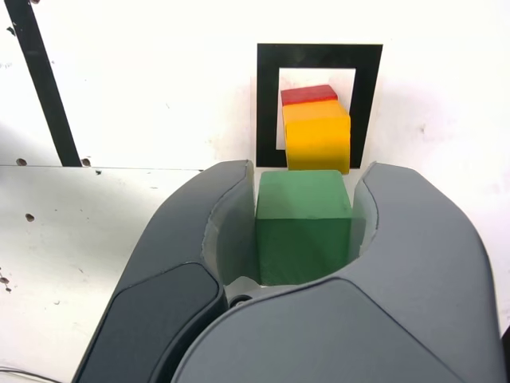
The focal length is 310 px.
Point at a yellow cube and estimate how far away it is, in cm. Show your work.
Pixel: (317, 127)
Edge pixels: (285, 137), (349, 137)
Span in pixels = 349 − 285 = 64 px
Actual span ≈ 3.8 cm
Distance = focal length × actual span ÷ span in pixels = 310 × 3.8 ÷ 64 = 18.4 cm
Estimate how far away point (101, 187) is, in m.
0.31
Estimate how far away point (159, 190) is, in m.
0.31
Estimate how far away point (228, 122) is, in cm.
27.1
